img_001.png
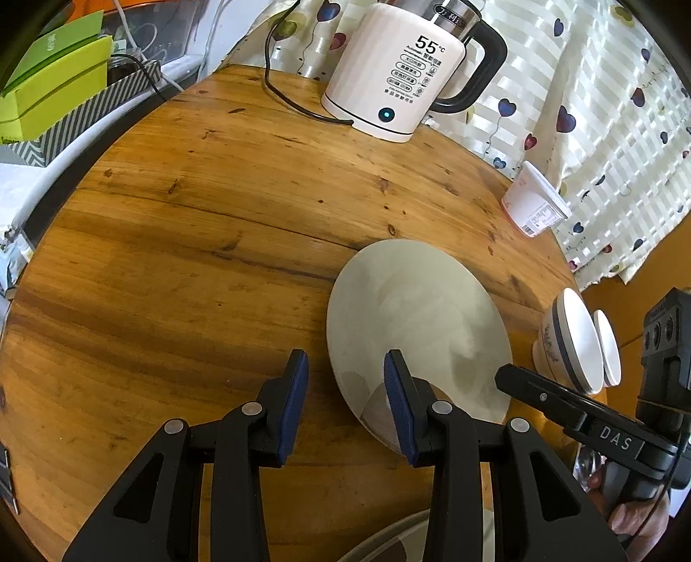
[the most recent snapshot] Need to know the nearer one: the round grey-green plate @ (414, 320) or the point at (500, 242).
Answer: round grey-green plate @ (414, 320)
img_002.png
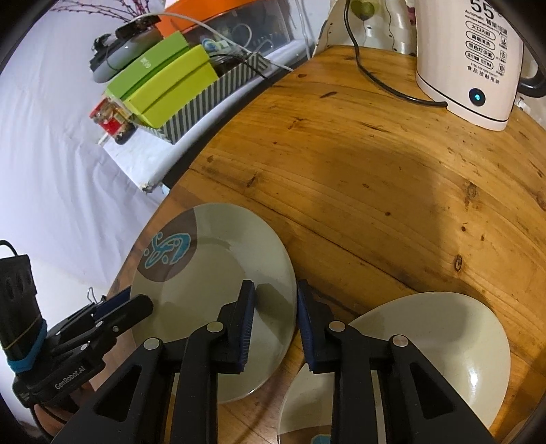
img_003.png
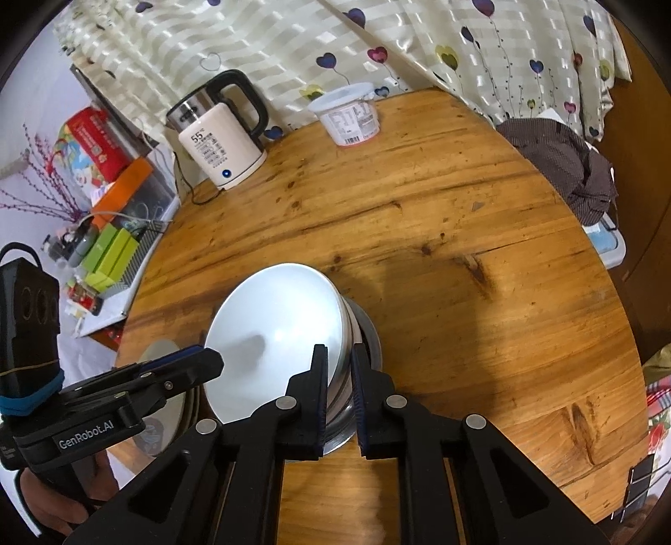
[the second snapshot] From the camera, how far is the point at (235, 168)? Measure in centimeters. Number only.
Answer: 19.5
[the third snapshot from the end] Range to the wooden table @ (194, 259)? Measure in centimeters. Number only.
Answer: 13.8
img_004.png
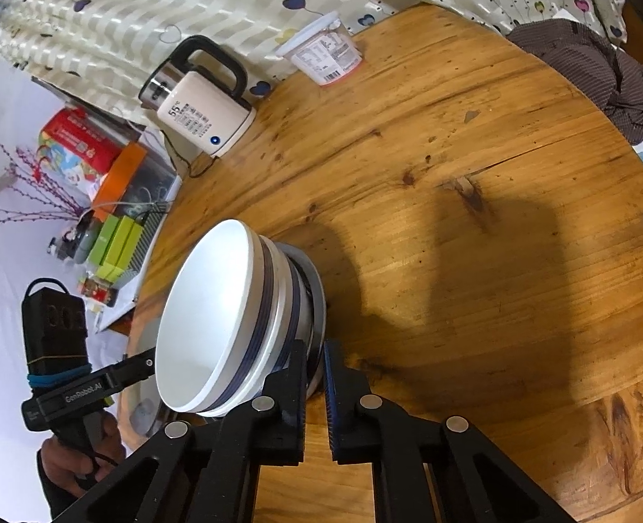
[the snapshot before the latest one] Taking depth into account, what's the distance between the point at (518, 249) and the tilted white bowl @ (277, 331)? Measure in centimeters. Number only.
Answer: 21.1
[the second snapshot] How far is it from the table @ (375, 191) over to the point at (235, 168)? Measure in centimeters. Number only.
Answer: 12.9
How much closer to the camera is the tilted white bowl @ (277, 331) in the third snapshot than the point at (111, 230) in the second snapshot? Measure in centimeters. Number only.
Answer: 64.7
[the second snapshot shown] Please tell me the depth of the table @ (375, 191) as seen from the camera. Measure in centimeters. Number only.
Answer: 13.8
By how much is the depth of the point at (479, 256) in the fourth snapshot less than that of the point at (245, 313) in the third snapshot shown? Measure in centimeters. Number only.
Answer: 4.7
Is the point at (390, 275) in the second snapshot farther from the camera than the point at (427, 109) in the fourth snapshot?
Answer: no
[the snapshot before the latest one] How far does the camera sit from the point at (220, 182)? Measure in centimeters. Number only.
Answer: 50.5
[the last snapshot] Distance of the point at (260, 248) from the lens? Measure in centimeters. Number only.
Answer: 12.9
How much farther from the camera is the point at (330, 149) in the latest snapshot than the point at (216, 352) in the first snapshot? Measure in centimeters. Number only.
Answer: 14.9
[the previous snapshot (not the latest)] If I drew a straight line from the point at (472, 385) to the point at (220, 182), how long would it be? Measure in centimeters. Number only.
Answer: 57.9
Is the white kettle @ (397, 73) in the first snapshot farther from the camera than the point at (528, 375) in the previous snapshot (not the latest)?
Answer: yes
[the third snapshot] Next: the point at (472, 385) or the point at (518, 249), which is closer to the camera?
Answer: point at (472, 385)
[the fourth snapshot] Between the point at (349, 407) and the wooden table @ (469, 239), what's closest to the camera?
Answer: point at (349, 407)
